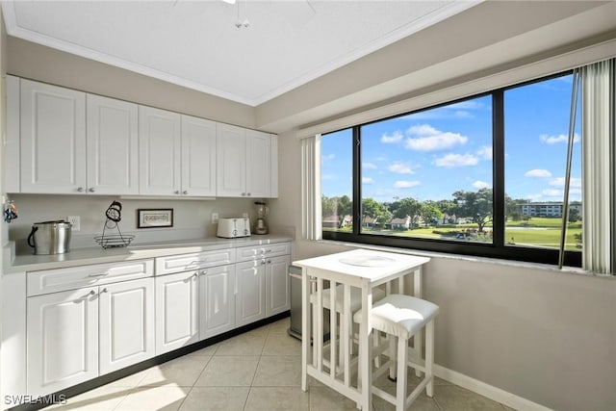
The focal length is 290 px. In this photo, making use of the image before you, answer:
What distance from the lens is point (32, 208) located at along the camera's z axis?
2.24m

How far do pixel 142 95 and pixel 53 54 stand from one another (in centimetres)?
61

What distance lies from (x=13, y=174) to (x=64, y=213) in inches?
20.1

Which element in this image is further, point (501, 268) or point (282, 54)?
point (282, 54)

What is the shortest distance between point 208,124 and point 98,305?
6.08 ft

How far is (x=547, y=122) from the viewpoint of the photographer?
183 cm

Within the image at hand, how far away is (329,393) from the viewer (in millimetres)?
1976

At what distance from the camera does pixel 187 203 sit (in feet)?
10.2

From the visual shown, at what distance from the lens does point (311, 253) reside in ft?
10.4

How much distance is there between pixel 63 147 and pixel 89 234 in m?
0.76

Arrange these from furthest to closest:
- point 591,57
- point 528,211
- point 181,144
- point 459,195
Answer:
point 181,144, point 459,195, point 528,211, point 591,57

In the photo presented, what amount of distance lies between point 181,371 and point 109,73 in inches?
96.6

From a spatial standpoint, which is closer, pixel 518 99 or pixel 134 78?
pixel 518 99

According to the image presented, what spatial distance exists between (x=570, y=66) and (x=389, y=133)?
4.21ft

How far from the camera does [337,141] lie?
10.3 feet

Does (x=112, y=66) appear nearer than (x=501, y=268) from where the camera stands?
No

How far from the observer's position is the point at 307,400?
1898mm

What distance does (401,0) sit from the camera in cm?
168

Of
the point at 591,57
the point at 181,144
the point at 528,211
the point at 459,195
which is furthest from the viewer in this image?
the point at 181,144

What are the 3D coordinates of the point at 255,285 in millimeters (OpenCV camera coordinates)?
(-538, 820, 2967)

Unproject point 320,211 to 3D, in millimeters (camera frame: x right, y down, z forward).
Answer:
(142, 63, 3156)

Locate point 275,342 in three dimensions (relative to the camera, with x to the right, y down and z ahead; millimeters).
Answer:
(-302, 1278, 2703)

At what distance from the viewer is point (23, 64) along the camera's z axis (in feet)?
6.63
